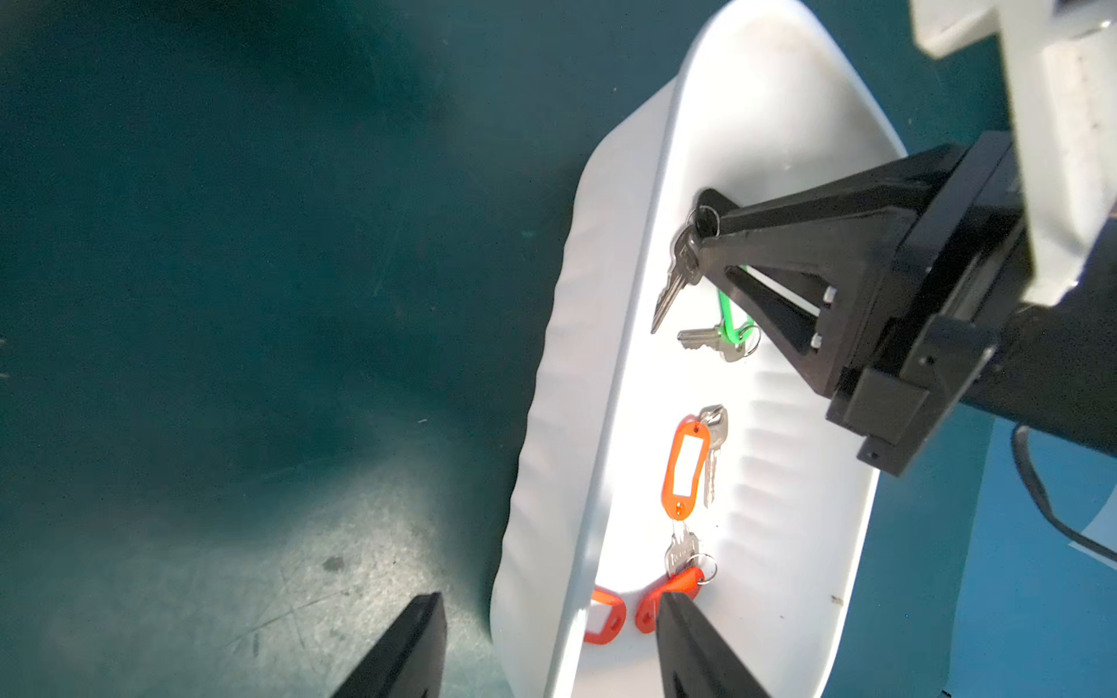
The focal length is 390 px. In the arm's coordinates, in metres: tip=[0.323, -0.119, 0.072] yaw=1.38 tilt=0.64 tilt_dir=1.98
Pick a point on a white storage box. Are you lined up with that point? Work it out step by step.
White storage box: at (765, 122)
Where the gripper would land if lowered straight down: (552, 592)
Gap right in the picture ≈ 0.086 m
Gap up in the picture ≈ 0.121 m
Picture right, in the arm's axes = (cos(yaw), sin(yaw)) = (cos(1.38), sin(1.38)) = (0.190, 0.982)
Picture up, in the arm's axes = (-sin(yaw), cos(yaw)) = (-0.982, 0.190)
Move = gap right · picture right + gap up · picture up = 0.086 · (0.190, 0.982) + 0.121 · (-0.982, 0.190) = (-0.102, 0.107) m
New position = tip + move = (0.323, -0.119) + (-0.102, 0.107) = (0.221, -0.012) m
Length of the move = √((-0.102)² + 0.107²) = 0.148 m
Lined up (within 0.02 m)? 0.148 ≥ 0.02, so no
